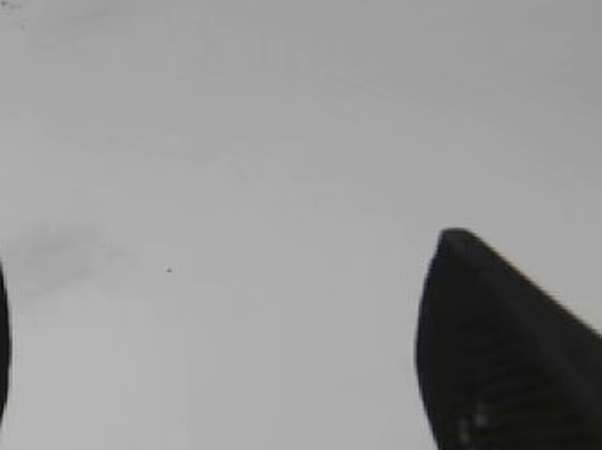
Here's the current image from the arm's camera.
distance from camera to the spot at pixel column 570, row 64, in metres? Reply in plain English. The spot at pixel column 570, row 64 lies at roughly 0.441 m from the camera.
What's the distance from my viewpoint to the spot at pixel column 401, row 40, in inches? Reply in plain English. The spot at pixel column 401, row 40 appears at a camera distance of 17.8 in.
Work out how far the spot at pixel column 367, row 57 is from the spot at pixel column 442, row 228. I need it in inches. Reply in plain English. A straight line from the spot at pixel column 367, row 57 to the spot at pixel column 442, row 228 would be 4.1 in long.
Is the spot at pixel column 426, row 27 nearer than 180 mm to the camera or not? no
